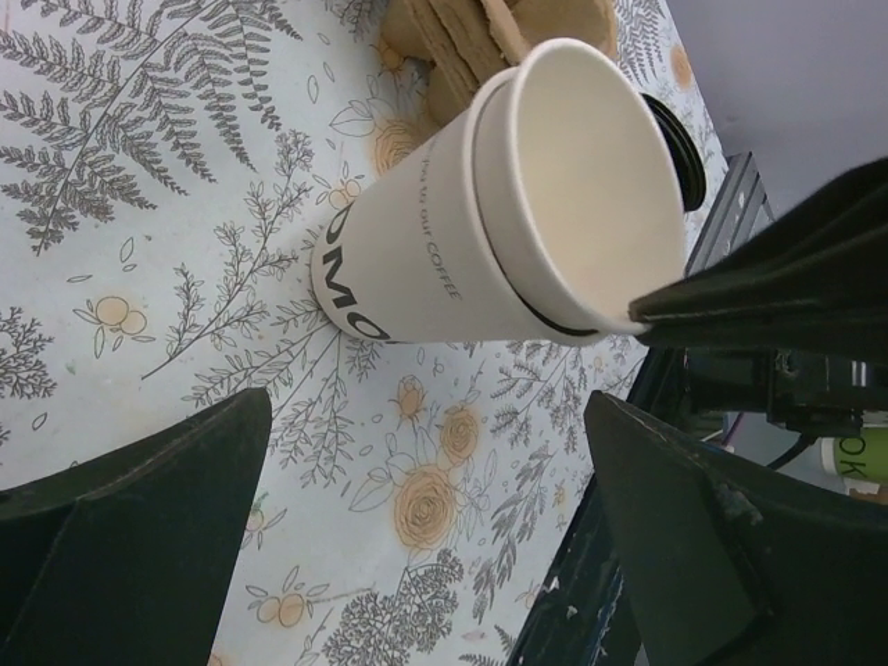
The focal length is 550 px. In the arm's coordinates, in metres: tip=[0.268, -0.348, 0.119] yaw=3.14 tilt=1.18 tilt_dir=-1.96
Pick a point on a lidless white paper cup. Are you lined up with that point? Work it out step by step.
Lidless white paper cup: at (405, 269)
Where the gripper would land, going straight down: (270, 408)
Gap right in the image ≈ 0.008 m
Gap up in the image ≈ 0.043 m
Image right, in the arm's axes = (cos(yaw), sin(yaw)) = (cos(3.14), sin(3.14)) = (-1.000, 0.002)
Image up, in the arm's axes = (-sin(yaw), cos(yaw)) = (-0.002, -1.000)
Move = gap right × image right + gap up × image up = 0.008 × (-1.000, 0.002) + 0.043 × (-0.002, -1.000) = (-0.008, -0.043) m
Goal = tip + move = (0.268, -0.348) + (-0.008, -0.043) = (0.260, -0.391) m
Distance to move = √((-0.008)² + (-0.043)²) = 0.044 m
Lined up (within 0.02 m)? 0.044 ≥ 0.02, so no
